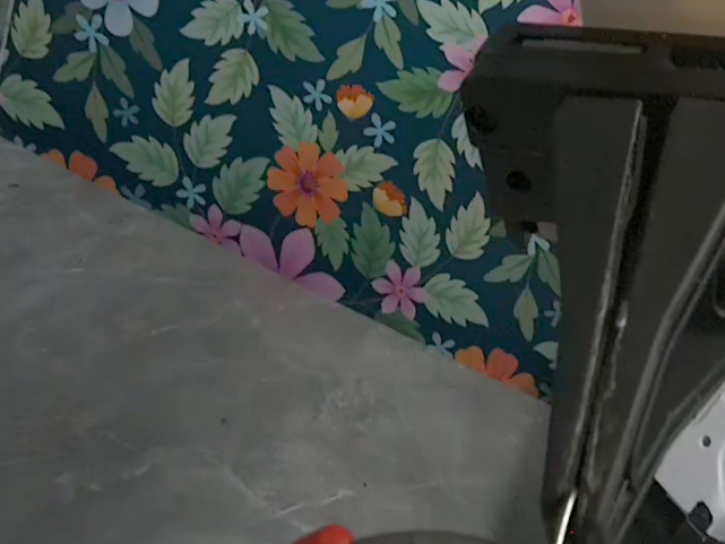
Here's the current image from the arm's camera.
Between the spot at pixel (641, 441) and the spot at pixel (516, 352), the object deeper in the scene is the spot at pixel (516, 352).
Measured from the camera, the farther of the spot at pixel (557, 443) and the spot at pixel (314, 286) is the spot at pixel (314, 286).
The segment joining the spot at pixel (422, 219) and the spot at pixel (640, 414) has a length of 684 mm.
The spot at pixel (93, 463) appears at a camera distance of 587 mm.
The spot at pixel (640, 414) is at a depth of 132 mm.
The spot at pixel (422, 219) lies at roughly 812 mm from the camera.
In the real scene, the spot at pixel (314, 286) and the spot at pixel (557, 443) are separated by 759 mm, point to point.
